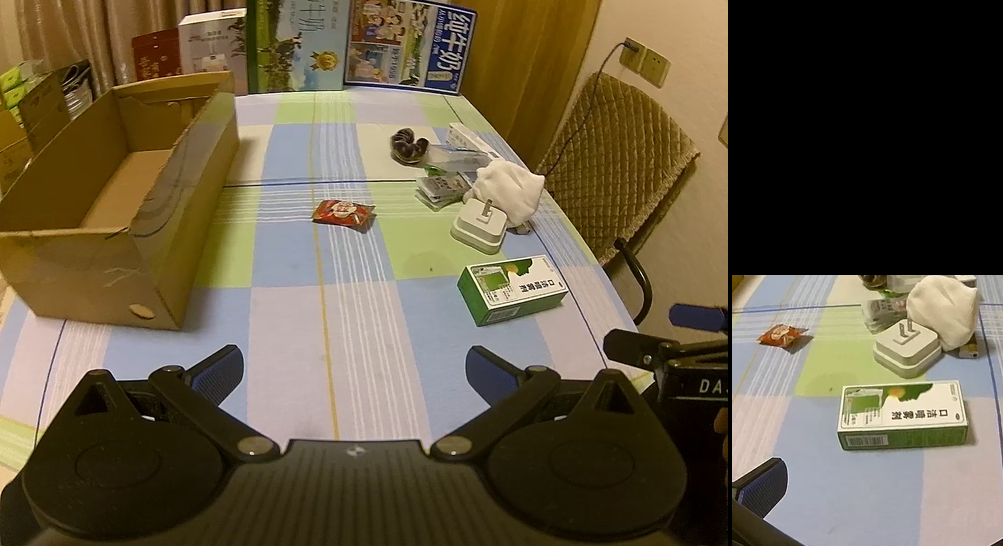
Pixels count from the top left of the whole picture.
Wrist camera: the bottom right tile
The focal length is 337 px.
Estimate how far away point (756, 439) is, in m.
0.335
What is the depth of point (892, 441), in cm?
31.2
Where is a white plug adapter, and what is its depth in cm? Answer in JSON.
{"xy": [907, 347], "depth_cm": 38.3}
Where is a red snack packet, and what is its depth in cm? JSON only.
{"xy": [784, 336], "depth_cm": 42.9}
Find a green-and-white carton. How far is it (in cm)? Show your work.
Position in the image: (903, 416)
Edge pixels: (838, 419), (965, 412)
Apparent size = sqrt((965 - 838)^2 + (419 - 412)^2) = 127 px
True size: about 11.8 cm
Depth = focal length * true size / apparent size = 337 * 11.8 / 127 = 31.3 cm
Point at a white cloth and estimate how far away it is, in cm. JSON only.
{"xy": [945, 309], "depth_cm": 36.8}
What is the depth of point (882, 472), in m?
0.306
